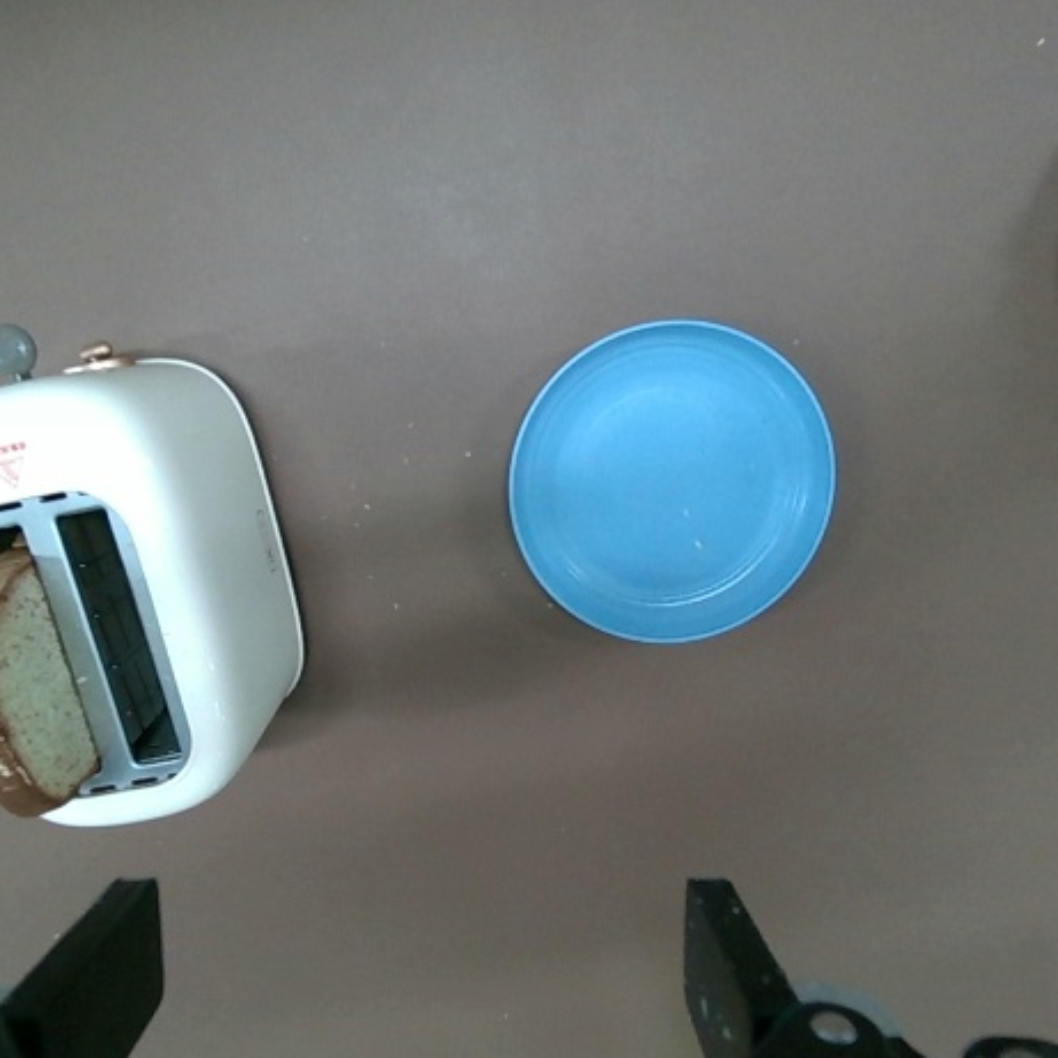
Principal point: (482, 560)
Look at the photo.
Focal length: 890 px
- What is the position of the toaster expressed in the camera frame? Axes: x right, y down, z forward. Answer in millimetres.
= (-166, -43, 401)
